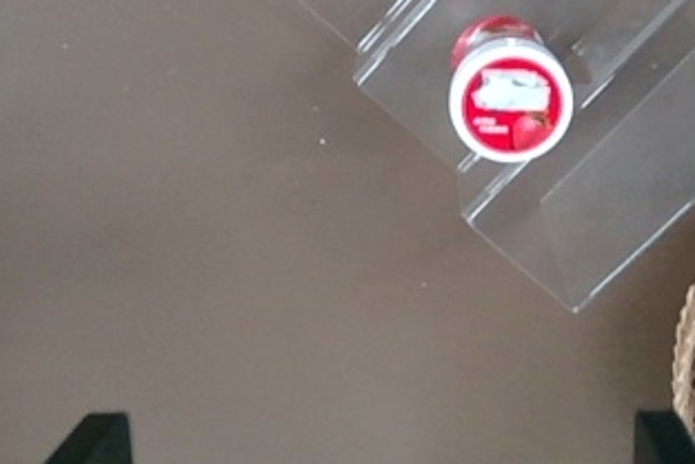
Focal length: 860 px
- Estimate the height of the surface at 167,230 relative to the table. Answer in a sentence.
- Its height is 0 millimetres.
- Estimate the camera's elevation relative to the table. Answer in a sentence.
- It's 535 millimetres up.
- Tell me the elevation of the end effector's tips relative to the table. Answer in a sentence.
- The tips are 403 millimetres up.
